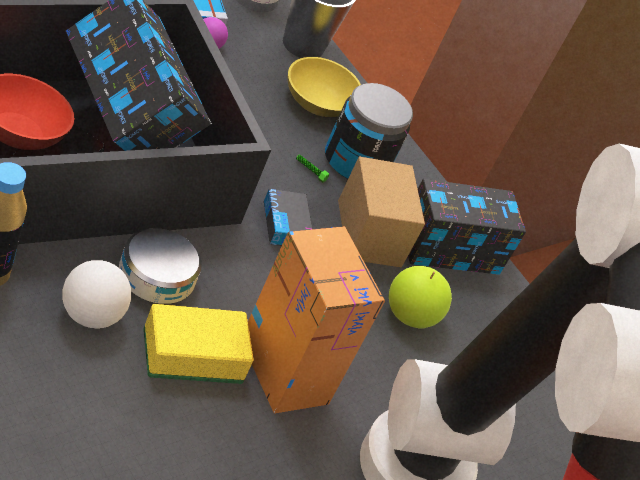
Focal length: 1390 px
**Question:** Say how far the spot at (296, 75) is from the box at (137, 77).
**Answer:** 35 cm

**Question:** For this image, determine the depth of the can at (160, 265).
**Answer:** 147 cm

**Question:** Between the spot at (523, 248) and the box at (137, 77), what's closest to the camera?
**Answer:** the box at (137, 77)

**Question:** Which is the more distant of the spot at (362, 142) and the sponge at (197, 344)?
**Answer:** the spot at (362, 142)

**Question:** Along the viewing direction, how far away is the spot at (36, 102)?
**Answer:** 160 cm

**Question:** Distance from camera to the spot at (296, 75): does it exceed 300 cm? Reply YES or NO.
**Answer:** NO

**Question:** In terms of distance from the camera, by what margin does the spot at (222, 19) exceed the spot at (93, 304)?
**Answer:** 43 cm

**Question:** In three-dimensional space, how far apart are the can at (160, 265) and the spot at (109, 339)?
**Answer:** 10 cm

